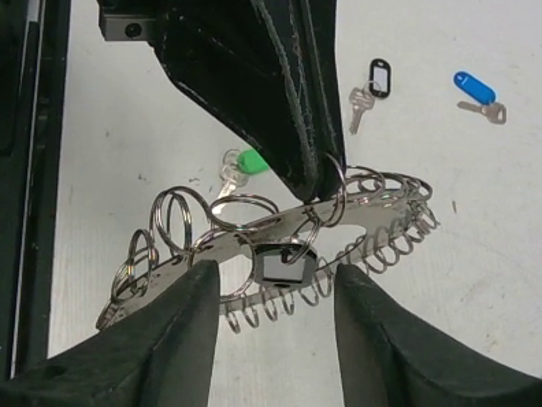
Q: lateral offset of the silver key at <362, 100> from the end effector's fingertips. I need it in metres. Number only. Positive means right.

+0.076

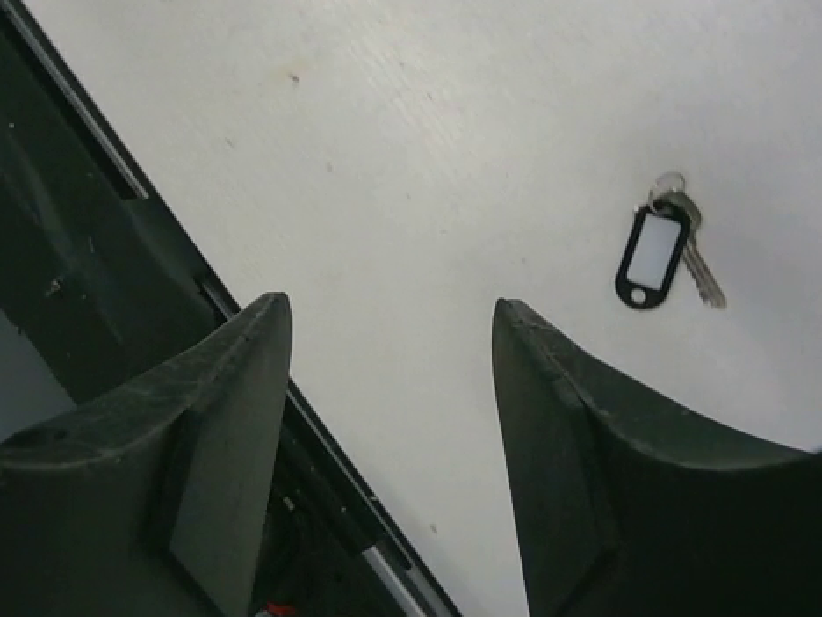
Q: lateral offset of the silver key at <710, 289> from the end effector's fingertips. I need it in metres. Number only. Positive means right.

+0.129

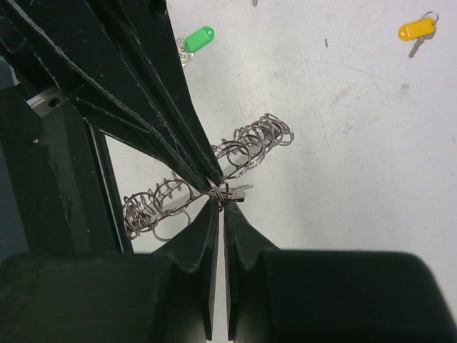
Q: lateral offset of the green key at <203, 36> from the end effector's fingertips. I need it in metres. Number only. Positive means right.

-0.030

